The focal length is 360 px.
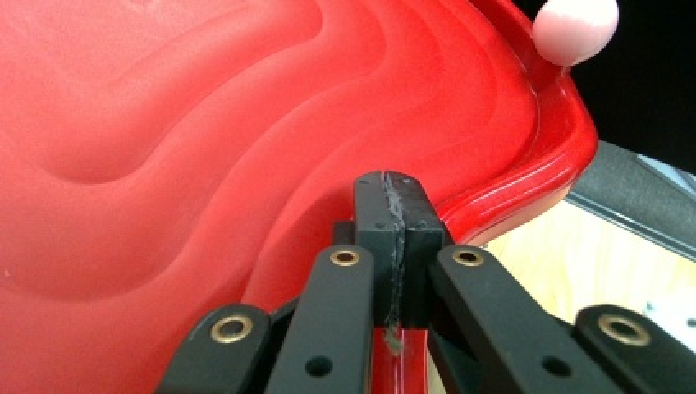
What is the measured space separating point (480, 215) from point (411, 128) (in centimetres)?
6.6

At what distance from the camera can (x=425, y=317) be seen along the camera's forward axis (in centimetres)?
8.7

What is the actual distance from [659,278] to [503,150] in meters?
0.433

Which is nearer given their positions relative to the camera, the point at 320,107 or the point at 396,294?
the point at 396,294

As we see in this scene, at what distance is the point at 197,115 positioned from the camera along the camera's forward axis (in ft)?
0.551

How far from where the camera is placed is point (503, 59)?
0.707 ft

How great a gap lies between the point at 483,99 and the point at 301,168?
0.371ft

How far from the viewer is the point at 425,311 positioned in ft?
0.285

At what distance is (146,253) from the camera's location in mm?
142

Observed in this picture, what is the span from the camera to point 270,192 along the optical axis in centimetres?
15.6

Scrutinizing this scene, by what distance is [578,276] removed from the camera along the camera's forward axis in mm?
447

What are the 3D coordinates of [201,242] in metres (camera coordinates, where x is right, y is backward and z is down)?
(-0.061, -0.147, 0.019)

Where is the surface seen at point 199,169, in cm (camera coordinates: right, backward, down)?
(-6.6, -15.8, -1.2)

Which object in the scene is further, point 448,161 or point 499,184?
point 448,161

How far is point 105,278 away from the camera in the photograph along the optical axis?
0.137 metres

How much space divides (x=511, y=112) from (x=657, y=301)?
409 millimetres

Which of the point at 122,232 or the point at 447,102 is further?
the point at 447,102

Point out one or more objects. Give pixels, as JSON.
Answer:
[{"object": "pink ball", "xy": [575, 28]}]
